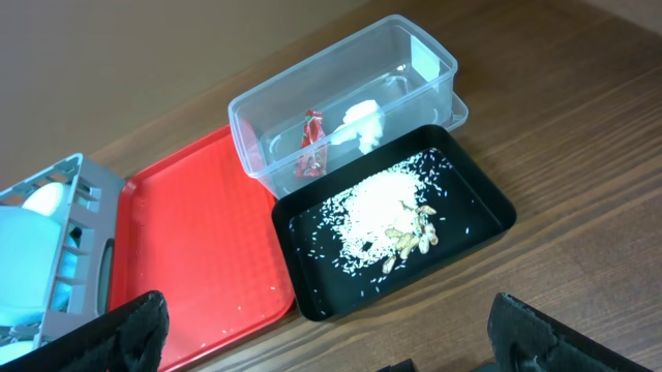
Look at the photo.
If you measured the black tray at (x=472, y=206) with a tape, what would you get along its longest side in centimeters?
27.0 centimeters

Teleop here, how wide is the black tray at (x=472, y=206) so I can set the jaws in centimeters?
18.3 centimeters

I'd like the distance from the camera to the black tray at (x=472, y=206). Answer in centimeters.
42.2 centimeters

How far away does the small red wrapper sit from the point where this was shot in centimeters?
45.8 centimeters

